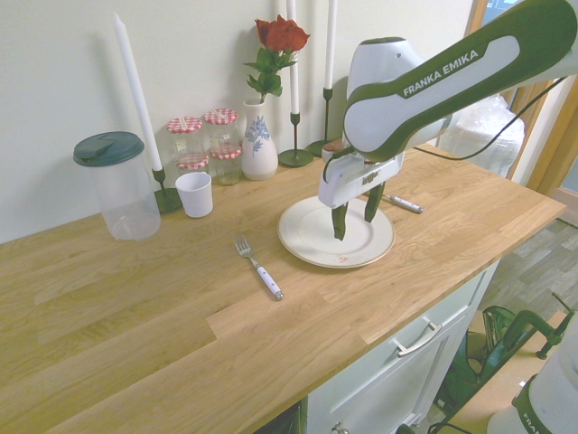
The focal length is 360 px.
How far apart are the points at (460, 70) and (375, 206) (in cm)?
39.3
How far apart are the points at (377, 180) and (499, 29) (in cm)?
36.0
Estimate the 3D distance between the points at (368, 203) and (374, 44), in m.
0.319
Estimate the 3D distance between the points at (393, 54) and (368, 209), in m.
0.319
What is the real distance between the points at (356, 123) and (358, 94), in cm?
3.6
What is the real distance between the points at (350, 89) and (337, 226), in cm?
25.6
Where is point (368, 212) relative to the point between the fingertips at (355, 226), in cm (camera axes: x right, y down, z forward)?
3.0, -3.0, 1.1
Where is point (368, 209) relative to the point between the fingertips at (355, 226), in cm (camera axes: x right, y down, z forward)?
3.0, -3.5, 0.8
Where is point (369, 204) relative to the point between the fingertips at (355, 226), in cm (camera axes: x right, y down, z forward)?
3.0, -4.4, 0.1
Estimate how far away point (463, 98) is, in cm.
36.1
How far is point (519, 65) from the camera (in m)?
0.320
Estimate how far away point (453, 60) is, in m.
0.354
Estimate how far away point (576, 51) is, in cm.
30.5
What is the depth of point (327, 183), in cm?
59.4
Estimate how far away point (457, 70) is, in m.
0.355
